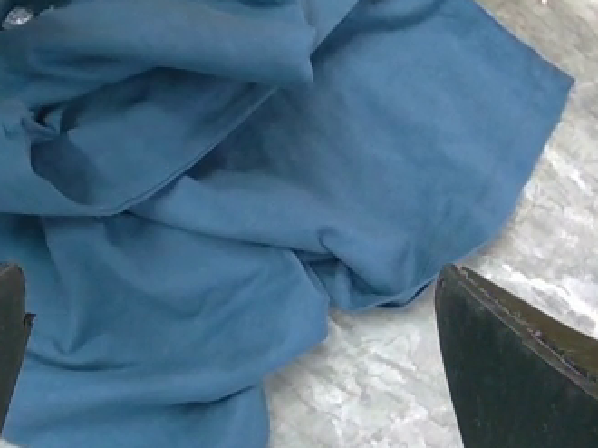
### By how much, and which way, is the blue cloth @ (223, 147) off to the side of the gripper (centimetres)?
left: 1.1 centimetres

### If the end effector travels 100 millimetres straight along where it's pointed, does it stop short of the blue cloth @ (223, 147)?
yes

